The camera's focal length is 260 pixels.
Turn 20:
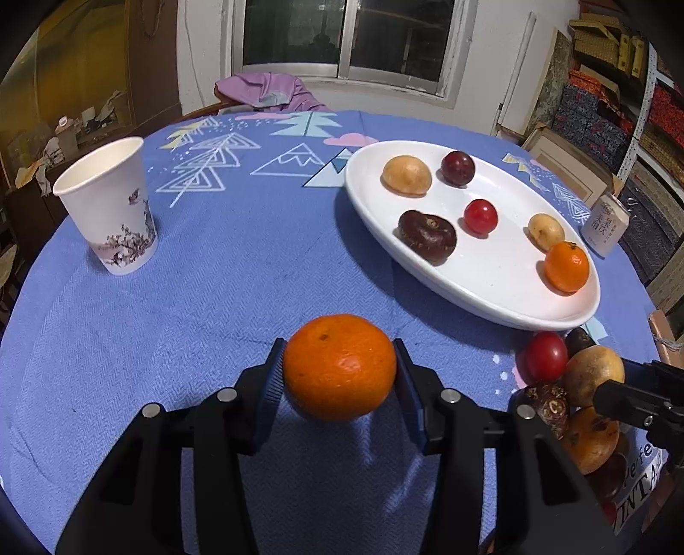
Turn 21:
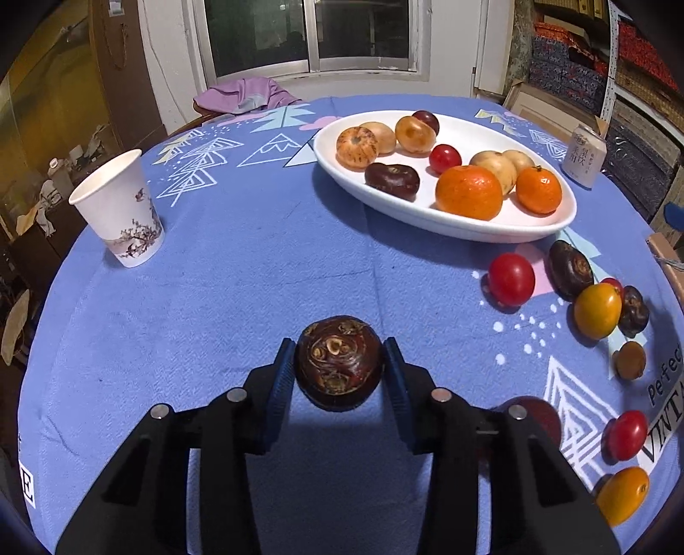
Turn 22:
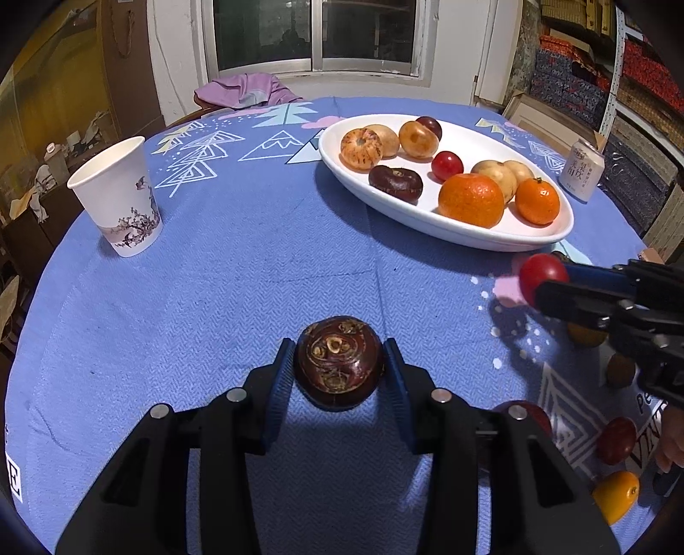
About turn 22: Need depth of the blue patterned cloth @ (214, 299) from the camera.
146 mm
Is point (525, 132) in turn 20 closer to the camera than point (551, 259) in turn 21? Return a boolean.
false
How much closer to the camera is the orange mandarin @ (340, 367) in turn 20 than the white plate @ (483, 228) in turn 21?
39 mm
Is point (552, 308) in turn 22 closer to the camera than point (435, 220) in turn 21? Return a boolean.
true
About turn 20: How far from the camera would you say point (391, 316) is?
150 mm
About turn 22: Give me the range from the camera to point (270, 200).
210 mm
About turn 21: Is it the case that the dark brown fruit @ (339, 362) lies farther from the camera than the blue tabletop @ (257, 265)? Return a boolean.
false
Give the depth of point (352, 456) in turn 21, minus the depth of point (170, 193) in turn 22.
-133 mm
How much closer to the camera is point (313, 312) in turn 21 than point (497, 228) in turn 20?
76 mm
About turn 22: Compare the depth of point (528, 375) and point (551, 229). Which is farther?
point (551, 229)
